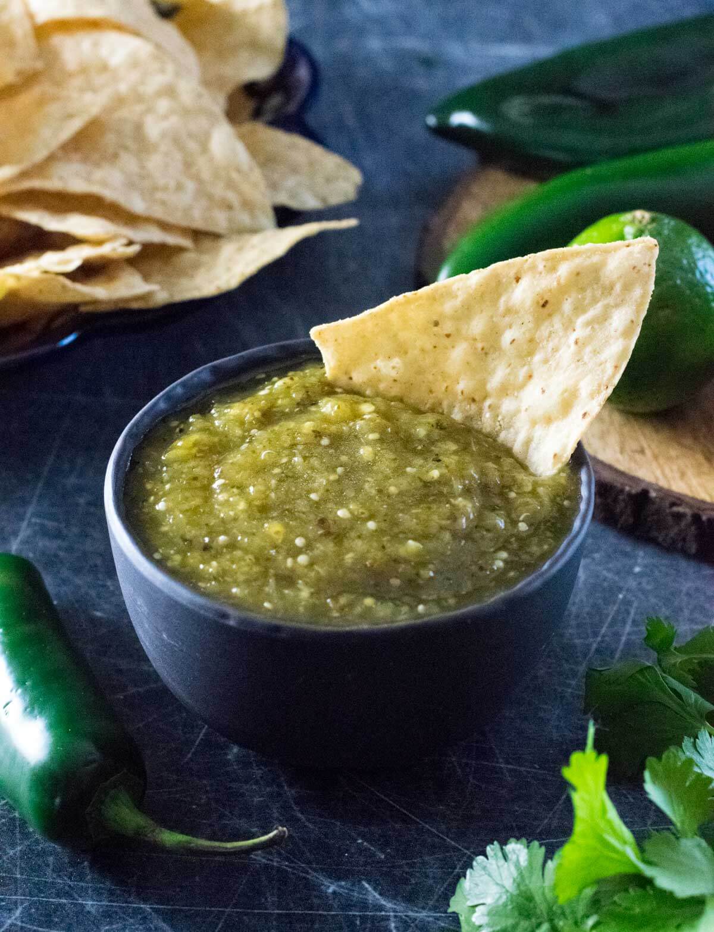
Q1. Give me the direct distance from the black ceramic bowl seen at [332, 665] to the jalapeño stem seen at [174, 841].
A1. 5.1 cm

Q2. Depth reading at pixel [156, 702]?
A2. 42.7 cm

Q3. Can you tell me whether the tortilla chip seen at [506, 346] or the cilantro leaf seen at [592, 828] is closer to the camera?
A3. The cilantro leaf

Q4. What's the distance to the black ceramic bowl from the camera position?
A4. 35.8 cm

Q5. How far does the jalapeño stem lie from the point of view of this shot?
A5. 36.7 cm

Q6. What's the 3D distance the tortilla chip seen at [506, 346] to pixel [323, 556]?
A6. 8.0 cm

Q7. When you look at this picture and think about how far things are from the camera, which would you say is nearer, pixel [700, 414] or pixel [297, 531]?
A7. Pixel [297, 531]

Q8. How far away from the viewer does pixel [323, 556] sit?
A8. 36.3 cm

